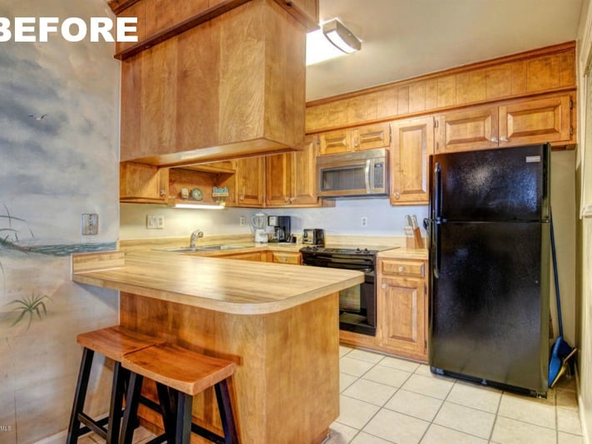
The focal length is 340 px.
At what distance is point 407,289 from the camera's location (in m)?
2.81

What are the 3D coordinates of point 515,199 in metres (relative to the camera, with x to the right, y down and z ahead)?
(1.44, -0.15, 2.22)

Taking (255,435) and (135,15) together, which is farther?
(135,15)

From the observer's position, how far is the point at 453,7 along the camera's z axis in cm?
202

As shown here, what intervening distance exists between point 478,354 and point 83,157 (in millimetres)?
2764

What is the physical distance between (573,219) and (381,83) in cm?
193

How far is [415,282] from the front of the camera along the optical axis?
2771 millimetres

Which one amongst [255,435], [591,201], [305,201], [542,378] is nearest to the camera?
[255,435]

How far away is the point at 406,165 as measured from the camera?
3.08 meters

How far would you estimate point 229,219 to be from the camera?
396cm

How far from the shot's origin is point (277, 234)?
4066 millimetres

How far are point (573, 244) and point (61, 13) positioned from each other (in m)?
3.70

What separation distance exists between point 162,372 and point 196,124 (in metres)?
1.10

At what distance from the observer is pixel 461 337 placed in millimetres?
2423

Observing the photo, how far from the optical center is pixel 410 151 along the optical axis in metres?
3.06

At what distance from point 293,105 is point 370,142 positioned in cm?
185

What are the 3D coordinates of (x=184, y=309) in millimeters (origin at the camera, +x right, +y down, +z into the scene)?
(-538, 423, 1654)

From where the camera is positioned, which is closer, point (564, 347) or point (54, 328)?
point (54, 328)

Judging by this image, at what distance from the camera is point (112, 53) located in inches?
76.2

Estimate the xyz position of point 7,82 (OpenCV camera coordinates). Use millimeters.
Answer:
(-1303, -630, 1563)

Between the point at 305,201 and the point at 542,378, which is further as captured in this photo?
the point at 305,201

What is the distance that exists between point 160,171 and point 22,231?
1.29 metres

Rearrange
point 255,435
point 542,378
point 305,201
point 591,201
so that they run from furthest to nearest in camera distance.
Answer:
point 305,201 → point 542,378 → point 591,201 → point 255,435
